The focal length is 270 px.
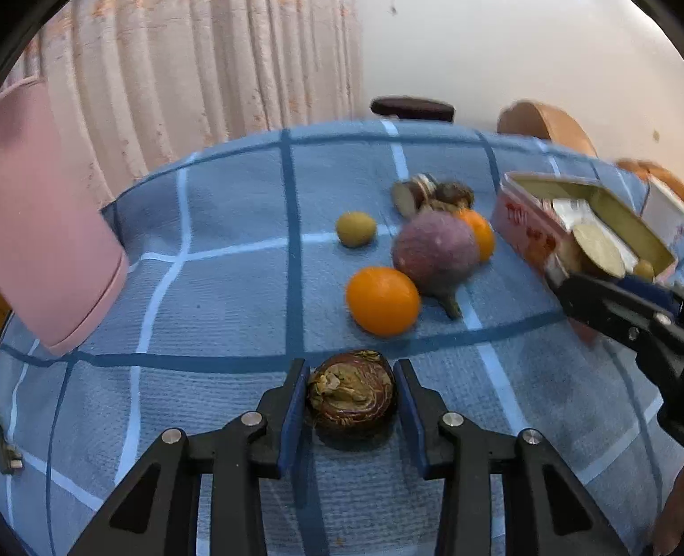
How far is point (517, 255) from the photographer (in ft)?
0.624

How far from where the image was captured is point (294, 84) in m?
1.265

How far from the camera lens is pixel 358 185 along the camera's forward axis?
0.232 meters

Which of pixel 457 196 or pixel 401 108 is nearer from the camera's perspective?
pixel 457 196

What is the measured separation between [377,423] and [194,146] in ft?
3.725

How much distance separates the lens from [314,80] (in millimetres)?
1453

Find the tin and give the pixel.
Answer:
(587,216)

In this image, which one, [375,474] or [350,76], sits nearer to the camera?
[375,474]

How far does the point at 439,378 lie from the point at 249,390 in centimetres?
9.6

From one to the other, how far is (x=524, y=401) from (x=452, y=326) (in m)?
0.061

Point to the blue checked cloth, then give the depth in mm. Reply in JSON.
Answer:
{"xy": [222, 301], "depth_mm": 169}

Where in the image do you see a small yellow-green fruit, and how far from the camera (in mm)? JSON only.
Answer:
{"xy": [355, 229], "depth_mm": 190}

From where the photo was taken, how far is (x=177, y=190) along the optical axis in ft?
0.724

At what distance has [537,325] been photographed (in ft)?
0.462

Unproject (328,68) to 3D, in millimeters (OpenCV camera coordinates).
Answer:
(-103, -1481, 1516)

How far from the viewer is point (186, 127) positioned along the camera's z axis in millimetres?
803

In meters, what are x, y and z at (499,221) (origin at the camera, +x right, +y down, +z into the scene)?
(0.136, -0.051, 0.206)

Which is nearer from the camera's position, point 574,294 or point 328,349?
point 574,294

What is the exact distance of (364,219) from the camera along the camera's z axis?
0.630 feet

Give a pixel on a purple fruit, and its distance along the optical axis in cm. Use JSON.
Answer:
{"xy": [435, 253], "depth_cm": 13.3}

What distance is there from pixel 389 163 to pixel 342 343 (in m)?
0.174
